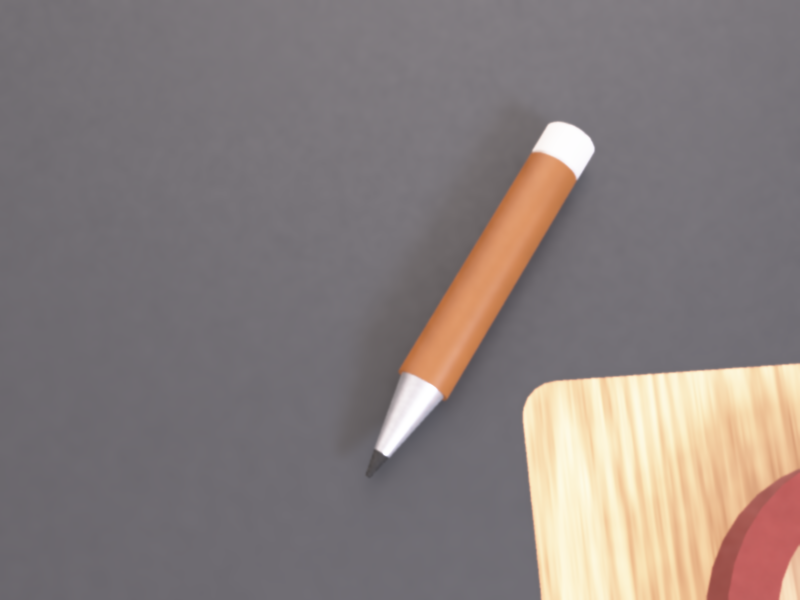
Is the marker at (483, 283) at less than 60cm from the camera?
(A) Yes (B) No

(A) Yes

What is the true 3D distance from the marker at (483, 283) to the spot at (571, 545)?
(A) 4.0cm (B) 17.8cm (C) 8.5cm

(C) 8.5cm

Is the spot at (202, 202) more distant from the camera than 70cm?
(A) No (B) Yes

(A) No

What's the depth to the spot at (571, 545)?
(A) 146.8cm (B) 35.1cm (C) 71.8cm (D) 300.2cm

(B) 35.1cm

